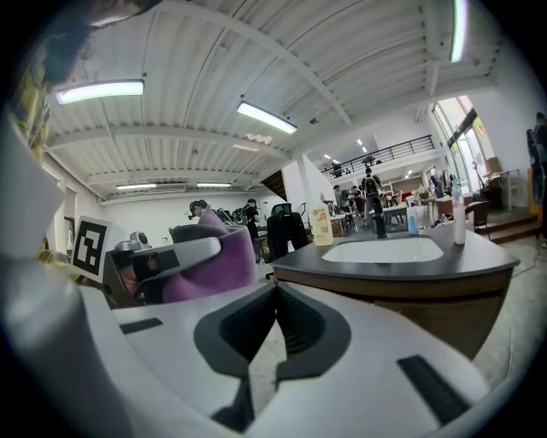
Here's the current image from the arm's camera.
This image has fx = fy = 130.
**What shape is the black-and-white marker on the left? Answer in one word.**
Square

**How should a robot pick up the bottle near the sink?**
Grip it gently around the middle and keep it upright so it doesn't tip or spill.

**How far off is the cloth at pixel (214, 262) from whoever took this picture? (Unit: m) Just the number.**
0.16

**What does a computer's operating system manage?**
Its hardware and software

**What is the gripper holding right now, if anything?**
The gripper isn't holding anything.

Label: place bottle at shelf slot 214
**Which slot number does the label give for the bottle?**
Slot 214

